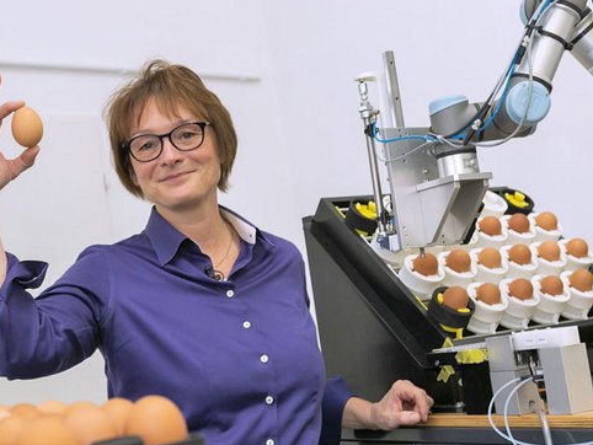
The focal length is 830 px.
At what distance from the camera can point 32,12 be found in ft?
10.1

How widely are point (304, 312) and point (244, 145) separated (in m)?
2.19

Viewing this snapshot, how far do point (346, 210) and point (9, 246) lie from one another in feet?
5.13

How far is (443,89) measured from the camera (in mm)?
2601

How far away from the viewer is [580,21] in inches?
54.0

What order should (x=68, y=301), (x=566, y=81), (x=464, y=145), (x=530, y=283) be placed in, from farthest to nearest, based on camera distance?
(x=566, y=81), (x=530, y=283), (x=464, y=145), (x=68, y=301)

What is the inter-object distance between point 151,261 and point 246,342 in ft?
0.65

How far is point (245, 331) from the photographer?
4.08ft

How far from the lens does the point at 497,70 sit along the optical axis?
2.40m

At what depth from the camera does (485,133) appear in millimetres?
1351

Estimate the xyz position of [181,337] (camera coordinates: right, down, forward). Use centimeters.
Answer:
(-17, 17, 120)

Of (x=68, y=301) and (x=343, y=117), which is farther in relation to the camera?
(x=343, y=117)

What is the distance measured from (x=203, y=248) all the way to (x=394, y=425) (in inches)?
17.7

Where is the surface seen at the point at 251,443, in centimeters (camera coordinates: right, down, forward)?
(-7, 32, 120)

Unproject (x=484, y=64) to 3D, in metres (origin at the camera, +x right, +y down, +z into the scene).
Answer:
(0.55, -0.47, 2.45)

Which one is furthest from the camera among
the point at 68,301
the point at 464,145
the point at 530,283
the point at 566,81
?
the point at 566,81

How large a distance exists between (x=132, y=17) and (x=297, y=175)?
935 mm

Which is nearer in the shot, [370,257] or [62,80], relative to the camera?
[370,257]

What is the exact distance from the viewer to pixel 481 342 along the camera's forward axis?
1414 millimetres

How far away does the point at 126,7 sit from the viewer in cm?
331

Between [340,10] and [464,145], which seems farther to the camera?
[340,10]

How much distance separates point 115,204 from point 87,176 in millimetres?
154

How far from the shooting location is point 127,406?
0.62 meters
